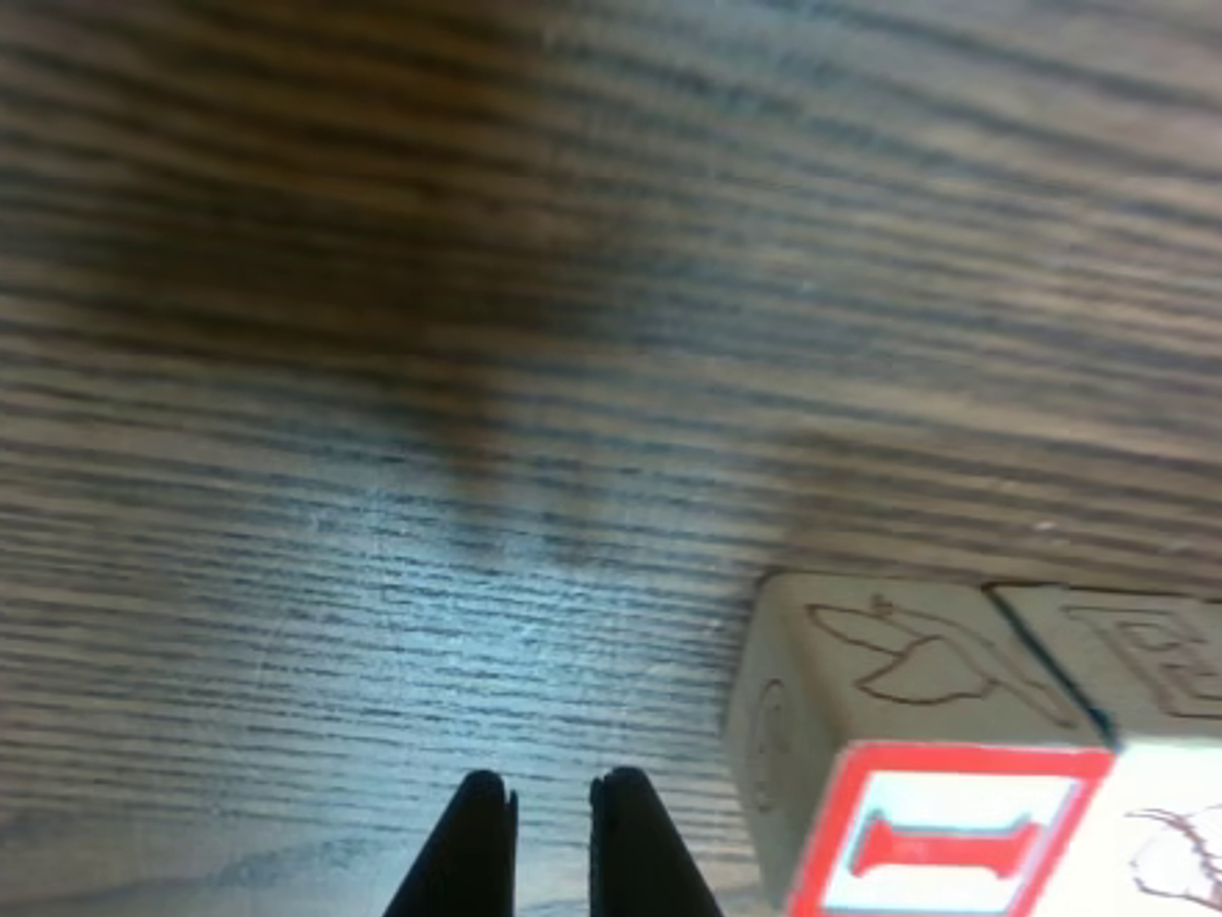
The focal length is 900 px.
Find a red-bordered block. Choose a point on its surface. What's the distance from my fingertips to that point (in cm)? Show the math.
Where the fingertips would meet: at (532, 819), depth ≈ 9.5 cm
Red-bordered block: at (946, 821), depth ≈ 9.4 cm
Forward = object depth − fingertip depth = 9.4 − 9.5 = -0.1 cm
Right of the fingertips ≈ 4.4 cm
Down from the fingertips ≈ 0.0 cm
Total distance = √(forward² + right² + down²) = √((-0.1)² + 4.4² + 0.0²) = 4.4 cm
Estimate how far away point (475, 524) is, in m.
0.109
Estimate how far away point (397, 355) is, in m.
0.099
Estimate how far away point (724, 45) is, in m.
0.085
